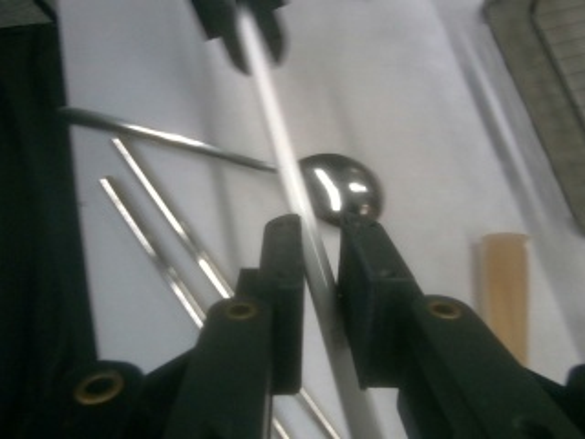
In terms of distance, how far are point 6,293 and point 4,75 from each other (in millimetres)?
157

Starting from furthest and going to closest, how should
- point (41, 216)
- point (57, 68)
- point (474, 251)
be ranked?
point (57, 68) → point (41, 216) → point (474, 251)

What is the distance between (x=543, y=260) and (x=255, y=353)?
0.630 ft

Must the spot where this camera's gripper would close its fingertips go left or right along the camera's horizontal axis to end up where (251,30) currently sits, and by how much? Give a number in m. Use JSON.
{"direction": "left", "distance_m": 0.021}

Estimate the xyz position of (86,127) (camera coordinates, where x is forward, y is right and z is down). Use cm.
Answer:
(21.2, -11.1, -5.0)

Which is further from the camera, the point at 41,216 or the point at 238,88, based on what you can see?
the point at 41,216

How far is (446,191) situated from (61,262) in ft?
0.765

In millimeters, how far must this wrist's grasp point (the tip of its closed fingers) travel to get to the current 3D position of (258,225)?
92

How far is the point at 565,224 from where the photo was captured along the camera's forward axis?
0.671ft

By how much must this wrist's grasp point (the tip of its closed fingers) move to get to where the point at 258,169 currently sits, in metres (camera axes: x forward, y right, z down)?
(0.096, -0.024, -0.035)

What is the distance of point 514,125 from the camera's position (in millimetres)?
218

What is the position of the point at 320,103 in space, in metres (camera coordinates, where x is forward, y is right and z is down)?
(0.219, 0.016, -0.064)

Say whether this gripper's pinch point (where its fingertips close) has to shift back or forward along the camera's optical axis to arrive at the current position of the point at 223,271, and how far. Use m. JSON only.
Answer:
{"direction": "forward", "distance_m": 0.082}

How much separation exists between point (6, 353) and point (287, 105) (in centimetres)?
21.4

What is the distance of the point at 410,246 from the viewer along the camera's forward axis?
0.657 feet

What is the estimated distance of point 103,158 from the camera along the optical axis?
0.208m

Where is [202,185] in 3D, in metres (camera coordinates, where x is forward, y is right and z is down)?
(0.205, -0.047, -0.018)

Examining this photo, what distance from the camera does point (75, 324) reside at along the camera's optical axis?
24.4 centimetres

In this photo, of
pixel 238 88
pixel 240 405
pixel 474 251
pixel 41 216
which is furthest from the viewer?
pixel 41 216

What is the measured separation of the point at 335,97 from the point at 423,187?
6.8cm

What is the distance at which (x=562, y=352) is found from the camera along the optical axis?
0.189 metres

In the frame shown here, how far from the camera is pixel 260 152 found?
21.1 cm

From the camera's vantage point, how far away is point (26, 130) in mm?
256

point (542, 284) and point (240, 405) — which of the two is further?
point (542, 284)

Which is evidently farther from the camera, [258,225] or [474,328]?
[258,225]

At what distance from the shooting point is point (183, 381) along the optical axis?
0.054 meters

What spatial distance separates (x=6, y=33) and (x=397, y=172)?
13.48 inches
